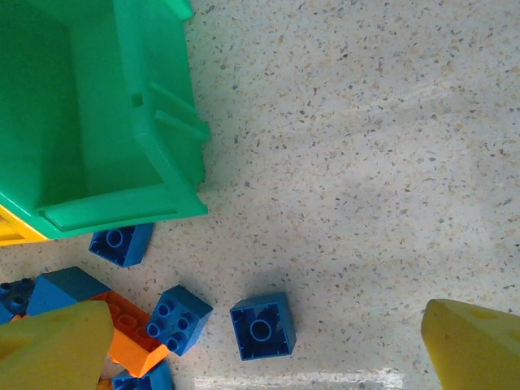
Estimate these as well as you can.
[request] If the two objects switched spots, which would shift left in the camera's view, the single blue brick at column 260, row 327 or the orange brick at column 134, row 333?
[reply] the single blue brick
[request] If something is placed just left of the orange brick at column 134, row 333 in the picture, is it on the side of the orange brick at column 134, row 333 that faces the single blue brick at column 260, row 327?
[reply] no
